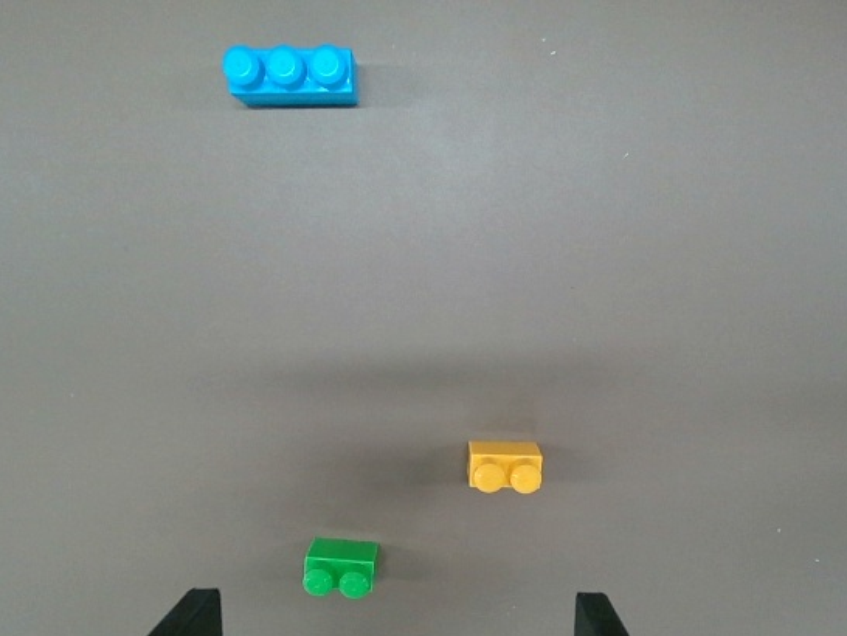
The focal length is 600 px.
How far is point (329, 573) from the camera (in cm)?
54.0
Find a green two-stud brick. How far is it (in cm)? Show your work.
Location: (338, 565)
Opposite edges: (304, 565), (374, 570)
Size in the image = √((374 − 304)² + (570 − 565)²) = 70 px
Physical size ≈ 6.3 cm
Depth = focal length × physical size ÷ size in the image = 600 × 6.3 ÷ 70 = 54.0 cm
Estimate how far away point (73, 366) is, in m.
0.540
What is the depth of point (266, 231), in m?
0.514
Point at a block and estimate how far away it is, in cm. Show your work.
Location: (281, 76)
Opposite edges: (225, 76), (356, 76)
Size in the image = 356 − 225 = 131 px
Physical size ≈ 9.7 cm
Depth = focal length × physical size ÷ size in the image = 600 × 9.7 ÷ 131 = 44.4 cm
